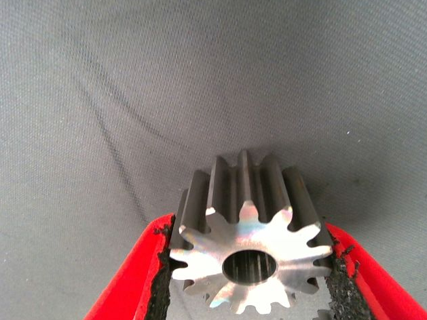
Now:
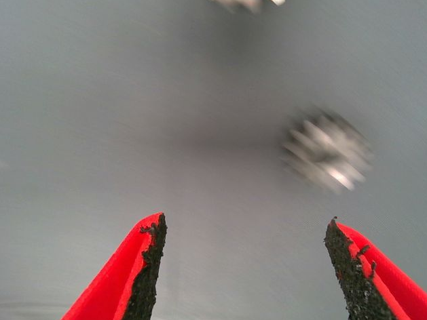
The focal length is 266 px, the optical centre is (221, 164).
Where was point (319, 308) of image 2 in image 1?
out of view
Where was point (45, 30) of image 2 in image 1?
[45, 294]
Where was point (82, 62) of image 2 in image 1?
[85, 306]
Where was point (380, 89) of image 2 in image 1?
[403, 266]
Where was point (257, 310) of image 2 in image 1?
out of view
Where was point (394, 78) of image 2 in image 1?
[417, 255]
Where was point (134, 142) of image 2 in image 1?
out of view
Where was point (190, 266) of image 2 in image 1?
out of view
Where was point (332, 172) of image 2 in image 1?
out of view
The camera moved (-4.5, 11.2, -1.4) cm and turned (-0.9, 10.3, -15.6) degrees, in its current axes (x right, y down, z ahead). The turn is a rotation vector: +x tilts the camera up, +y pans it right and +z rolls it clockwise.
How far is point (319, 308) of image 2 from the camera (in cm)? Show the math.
Same point in image 1: out of view, so can't triangulate
Depth ≈ 27.7 cm
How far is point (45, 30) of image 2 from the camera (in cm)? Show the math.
Same point in image 1: (45, 294)
Lens distortion: small
With the camera's turn undone = (45, 294) rotated by (0.9, -10.3, 15.6) degrees = (-67, 243)
Parallax in y = 243 - 30 = 213 px
Pixels from centre = 243 - 164 = 79 px
Depth = (focal length · move down - pixels from centre · move ahead) / parallax = (266 · 11.2 - 79 · (-1.4)) / 213 = (2979.2 - (-110.6)) / 213 = 3089.8 / 213 = 14.5 cm
